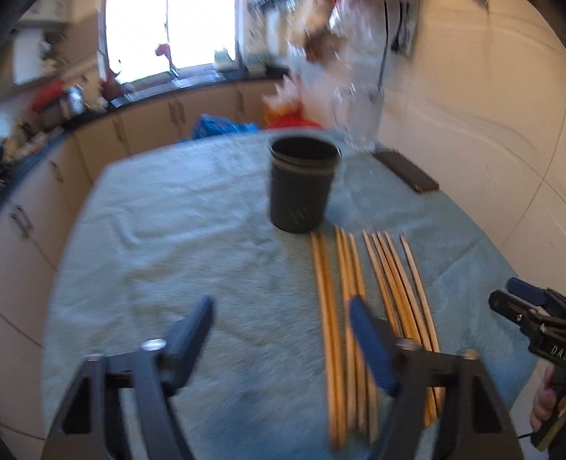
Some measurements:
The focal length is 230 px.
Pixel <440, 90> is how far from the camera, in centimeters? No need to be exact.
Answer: The depth is 41cm.
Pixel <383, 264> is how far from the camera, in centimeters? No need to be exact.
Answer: The depth is 25cm.
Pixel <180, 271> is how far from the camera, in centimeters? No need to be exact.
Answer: The depth is 23cm.
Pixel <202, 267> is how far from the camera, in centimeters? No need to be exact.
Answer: The depth is 24cm.
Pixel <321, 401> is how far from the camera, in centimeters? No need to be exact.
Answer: The depth is 14cm.
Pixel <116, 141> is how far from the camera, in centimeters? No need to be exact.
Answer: The depth is 106cm.
